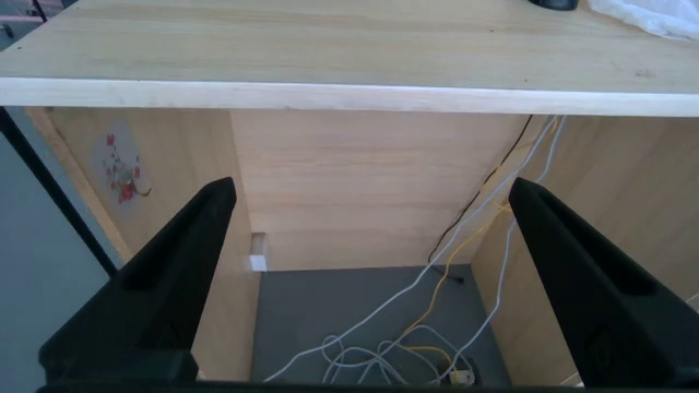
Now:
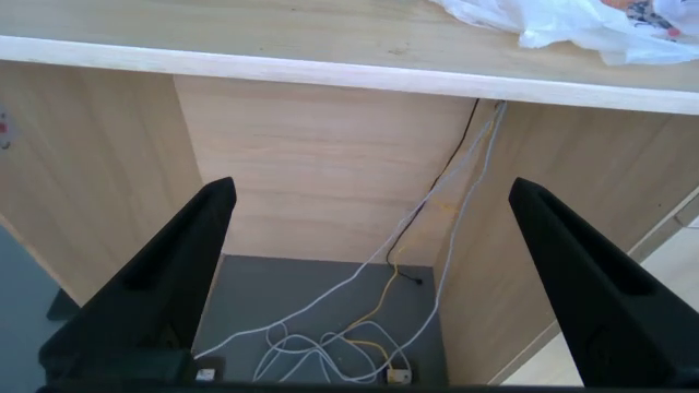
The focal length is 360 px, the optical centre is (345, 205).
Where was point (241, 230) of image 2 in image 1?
[285, 245]
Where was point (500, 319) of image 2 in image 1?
hidden
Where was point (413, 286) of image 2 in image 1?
[456, 285]
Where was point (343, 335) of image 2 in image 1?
[399, 342]
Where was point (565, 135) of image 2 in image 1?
[656, 133]
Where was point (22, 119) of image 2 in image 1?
[147, 164]
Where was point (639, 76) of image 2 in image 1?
out of view
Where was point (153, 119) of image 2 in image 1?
[220, 143]
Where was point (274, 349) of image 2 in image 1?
[334, 365]
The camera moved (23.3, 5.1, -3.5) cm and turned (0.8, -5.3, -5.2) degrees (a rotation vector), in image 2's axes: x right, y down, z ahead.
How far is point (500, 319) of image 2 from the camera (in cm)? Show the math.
Match in image 1: hidden, so can't triangulate
Depth by eye ≈ 77.5 cm
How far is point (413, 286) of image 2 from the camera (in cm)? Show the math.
Match in image 1: (456, 285)
Lens distortion: small
Corrected for the turn = (456, 285) rotated by (-0.8, 5.3, 5.2) degrees = (486, 305)
Shift in x = 486 − 413 = 73 px
Pixels from centre = 486 − 345 = 141 px
Depth = (focal length × move right − pixels from centre × move ahead) / shift = (360 × 23.3 − 141 × (-3.5)) / 73 = (8388 − (-493.5)) / 73 = 8881.5 / 73 = 121.7 cm
